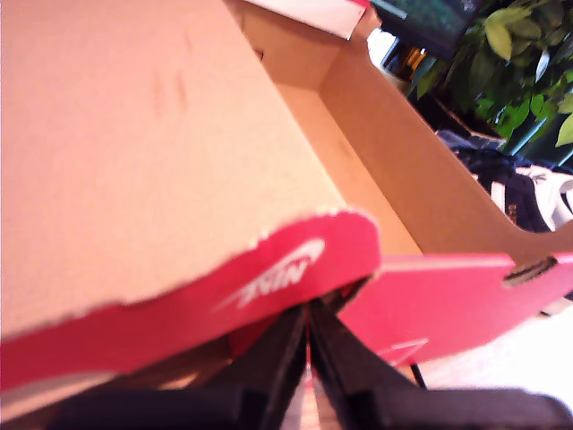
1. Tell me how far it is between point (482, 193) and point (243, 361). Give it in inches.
around 11.0 inches
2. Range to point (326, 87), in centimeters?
around 44.2 centimeters
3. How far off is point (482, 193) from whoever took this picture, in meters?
around 0.315 meters
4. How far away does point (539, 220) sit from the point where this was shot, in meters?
around 0.390 meters
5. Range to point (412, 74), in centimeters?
around 61.1 centimeters
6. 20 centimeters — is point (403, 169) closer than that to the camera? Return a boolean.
false
